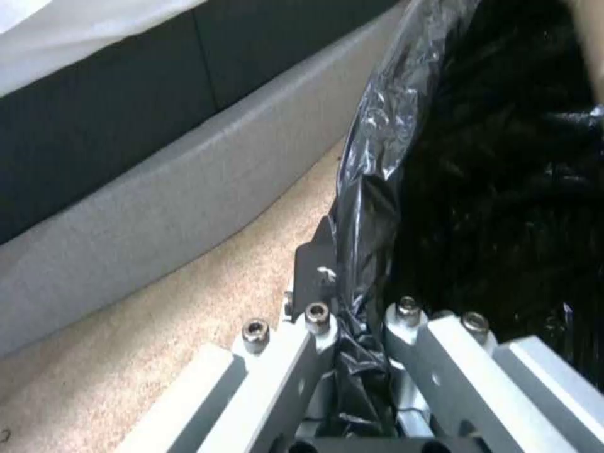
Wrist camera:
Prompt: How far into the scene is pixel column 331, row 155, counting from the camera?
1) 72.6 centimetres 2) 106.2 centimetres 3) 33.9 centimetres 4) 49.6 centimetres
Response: 1

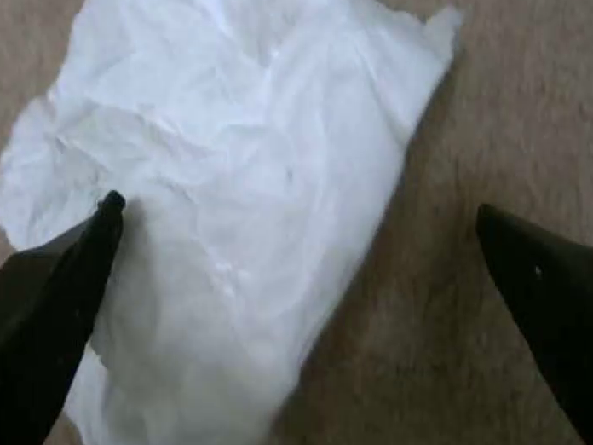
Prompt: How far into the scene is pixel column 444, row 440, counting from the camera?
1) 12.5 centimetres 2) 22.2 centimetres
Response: 1

